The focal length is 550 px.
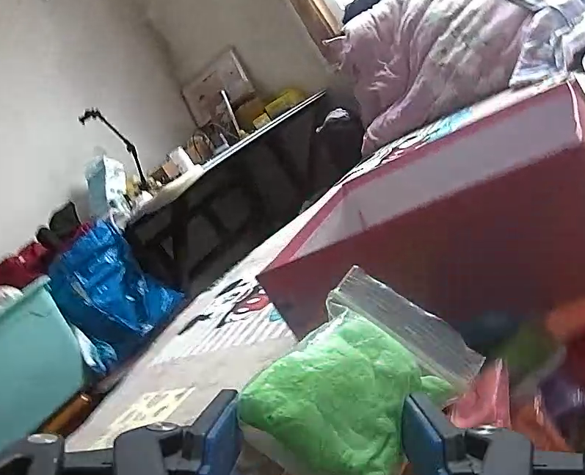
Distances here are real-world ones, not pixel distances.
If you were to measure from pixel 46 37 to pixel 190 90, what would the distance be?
28.42 inches

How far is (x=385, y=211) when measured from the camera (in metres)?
0.58

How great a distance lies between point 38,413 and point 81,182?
101.1 cm

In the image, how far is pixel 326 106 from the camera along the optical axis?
2135 mm

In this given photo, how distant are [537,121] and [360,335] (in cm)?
41.2

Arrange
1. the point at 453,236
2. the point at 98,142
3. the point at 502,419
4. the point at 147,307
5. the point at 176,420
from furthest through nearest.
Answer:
1. the point at 98,142
2. the point at 147,307
3. the point at 176,420
4. the point at 453,236
5. the point at 502,419

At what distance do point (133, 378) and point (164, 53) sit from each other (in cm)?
198.0

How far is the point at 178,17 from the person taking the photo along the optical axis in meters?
2.32

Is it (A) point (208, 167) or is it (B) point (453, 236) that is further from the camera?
(A) point (208, 167)

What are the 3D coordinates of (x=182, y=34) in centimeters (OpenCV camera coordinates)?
(-50.7, -93.3, 235.3)

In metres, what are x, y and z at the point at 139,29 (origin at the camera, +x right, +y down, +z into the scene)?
(-0.729, -0.989, 2.396)

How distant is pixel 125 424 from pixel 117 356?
826 millimetres

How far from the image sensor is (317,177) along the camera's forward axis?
87.32 inches

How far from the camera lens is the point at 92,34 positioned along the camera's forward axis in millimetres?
2201

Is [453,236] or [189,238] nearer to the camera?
[453,236]

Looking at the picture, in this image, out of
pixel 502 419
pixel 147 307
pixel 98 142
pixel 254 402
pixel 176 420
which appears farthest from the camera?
pixel 98 142

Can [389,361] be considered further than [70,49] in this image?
No

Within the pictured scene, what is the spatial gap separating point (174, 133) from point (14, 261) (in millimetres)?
1074

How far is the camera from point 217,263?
2.27m

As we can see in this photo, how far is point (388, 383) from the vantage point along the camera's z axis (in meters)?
0.13

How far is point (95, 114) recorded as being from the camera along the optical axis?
1.92 metres

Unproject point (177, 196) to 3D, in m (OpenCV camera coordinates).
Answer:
(-0.314, -0.115, 1.480)

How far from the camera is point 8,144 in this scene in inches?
70.94
